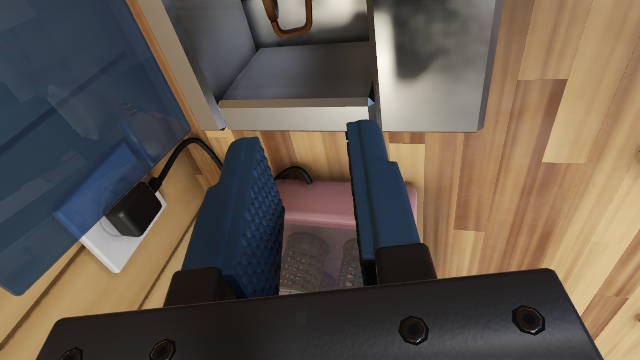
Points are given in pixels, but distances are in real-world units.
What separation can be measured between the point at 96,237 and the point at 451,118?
0.287 meters

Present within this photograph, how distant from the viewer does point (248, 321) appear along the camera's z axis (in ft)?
0.214

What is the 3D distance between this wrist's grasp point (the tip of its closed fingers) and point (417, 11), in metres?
0.070

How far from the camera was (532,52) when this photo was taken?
244 mm

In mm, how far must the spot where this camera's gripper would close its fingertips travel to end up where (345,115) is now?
54

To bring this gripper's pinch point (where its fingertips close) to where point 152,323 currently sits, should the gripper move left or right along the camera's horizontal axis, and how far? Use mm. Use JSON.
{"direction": "left", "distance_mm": 28}

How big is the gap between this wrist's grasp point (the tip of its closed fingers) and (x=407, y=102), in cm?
6.0

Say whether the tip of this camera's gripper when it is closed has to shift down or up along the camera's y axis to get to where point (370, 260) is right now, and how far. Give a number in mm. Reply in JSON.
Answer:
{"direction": "down", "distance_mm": 21}

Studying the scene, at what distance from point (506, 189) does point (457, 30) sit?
238 mm

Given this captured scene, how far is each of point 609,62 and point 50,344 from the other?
31.0cm

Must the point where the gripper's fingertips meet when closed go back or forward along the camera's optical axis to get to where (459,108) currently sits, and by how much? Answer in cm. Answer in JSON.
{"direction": "forward", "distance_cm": 2.7}

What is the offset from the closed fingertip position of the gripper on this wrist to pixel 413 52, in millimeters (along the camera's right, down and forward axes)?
(40, -47, 14)

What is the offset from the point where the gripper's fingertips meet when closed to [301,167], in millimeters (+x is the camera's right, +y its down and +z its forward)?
(-16, -9, 239)

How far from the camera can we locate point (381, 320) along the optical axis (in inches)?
2.42

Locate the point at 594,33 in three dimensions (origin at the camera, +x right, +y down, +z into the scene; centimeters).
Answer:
(17.0, -9.1, 22.7)

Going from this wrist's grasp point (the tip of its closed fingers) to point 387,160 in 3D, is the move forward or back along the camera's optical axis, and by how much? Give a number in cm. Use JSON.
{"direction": "back", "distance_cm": 3.1}

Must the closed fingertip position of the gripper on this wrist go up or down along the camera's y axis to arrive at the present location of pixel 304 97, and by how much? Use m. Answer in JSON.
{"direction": "up", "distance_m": 0.037}

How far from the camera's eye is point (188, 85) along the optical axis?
0.186 meters

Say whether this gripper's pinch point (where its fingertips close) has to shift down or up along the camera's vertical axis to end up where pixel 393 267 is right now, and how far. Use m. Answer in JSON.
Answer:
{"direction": "down", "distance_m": 0.021}

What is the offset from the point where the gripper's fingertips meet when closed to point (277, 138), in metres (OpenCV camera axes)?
(-0.039, -0.037, 0.225)
